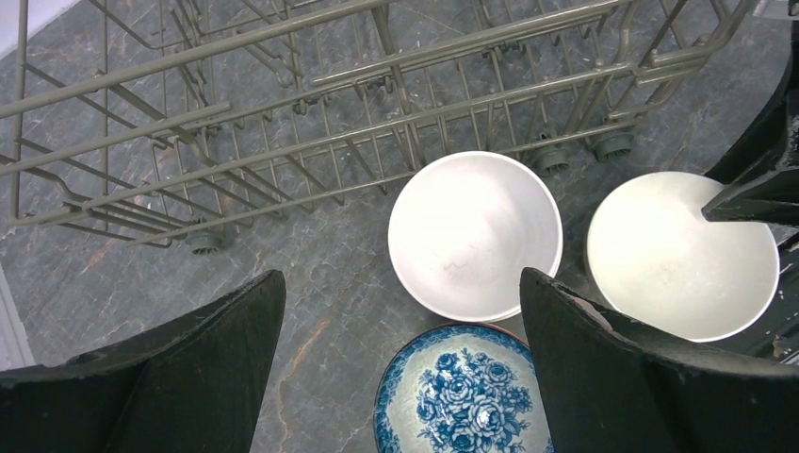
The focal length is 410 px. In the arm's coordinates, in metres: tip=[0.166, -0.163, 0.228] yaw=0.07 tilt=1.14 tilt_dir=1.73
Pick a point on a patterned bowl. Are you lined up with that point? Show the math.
Patterned bowl: at (459, 405)
Going straight down, the gripper lands at: (437, 301)
Offset right in the picture: about 0.008 m
Offset up in the picture: about -0.071 m
Picture right, in the arm's axes = (cos(yaw), sin(yaw)) = (cos(0.07), sin(0.07)) = (0.998, 0.070)
Picture up, in the arm's axes = (-sin(yaw), cos(yaw)) = (-0.070, 0.998)
Move = offset right * picture right + offset up * picture up = 0.008 * (0.998, 0.070) + (-0.071) * (-0.070, 0.998) = (0.013, -0.070) m
New position = tip + move = (0.166, -0.163) + (0.013, -0.070) = (0.179, -0.233) m
Distance to move = sqrt(0.013^2 + (-0.070)^2) = 0.071 m
Lined up (within 0.02 m)? 0.071 >= 0.02, so no
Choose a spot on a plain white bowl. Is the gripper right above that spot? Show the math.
Plain white bowl: at (475, 228)
Going straight down, the gripper lands at: (437, 301)
Offset right in the picture: about 0.026 m
Offset up in the picture: about 0.055 m
Picture right, in the arm's axes = (cos(yaw), sin(yaw)) = (cos(0.07), sin(0.07)) = (0.998, 0.070)
Picture up, in the arm's axes = (-sin(yaw), cos(yaw)) = (-0.070, 0.998)
Move = offset right * picture right + offset up * picture up = 0.026 * (0.998, 0.070) + 0.055 * (-0.070, 0.998) = (0.022, 0.057) m
New position = tip + move = (0.166, -0.163) + (0.022, 0.057) = (0.188, -0.106) m
Distance to move = sqrt(0.022^2 + 0.057^2) = 0.061 m
Lined up (within 0.02 m)? 0.061 >= 0.02, so no
